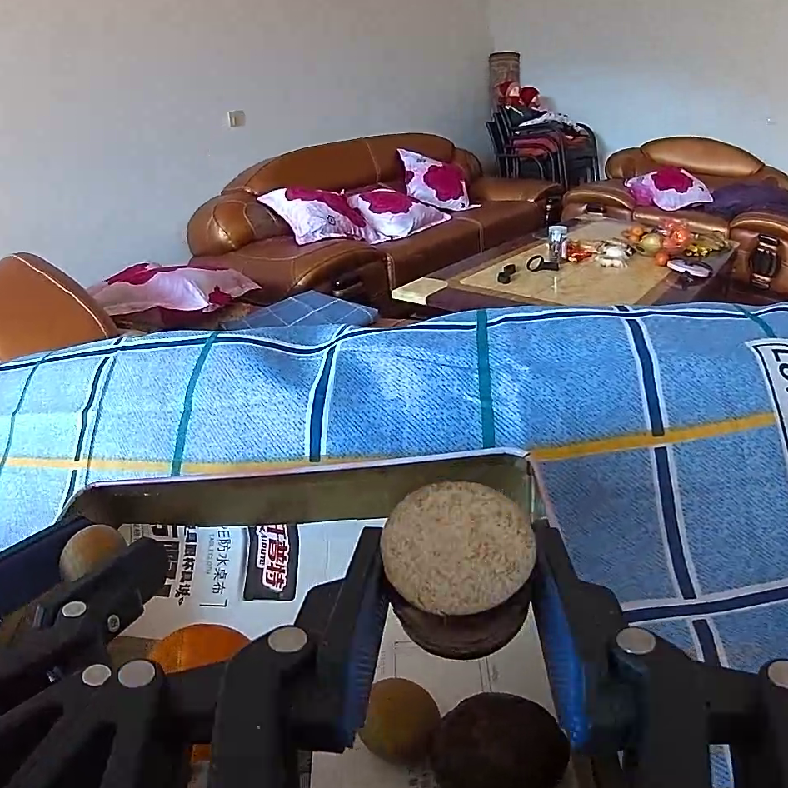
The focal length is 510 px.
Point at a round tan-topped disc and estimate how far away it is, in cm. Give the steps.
Location: (456, 544)
Edges: (381, 548), (535, 548)
Size in pixels = 535 - 381 = 154 px
Real size: about 3.1 cm
Depth = focal length * real size / size in pixels = 510 * 3.1 / 154 = 10.3 cm
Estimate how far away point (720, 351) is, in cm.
22.8
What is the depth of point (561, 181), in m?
3.306
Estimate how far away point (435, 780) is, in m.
0.124
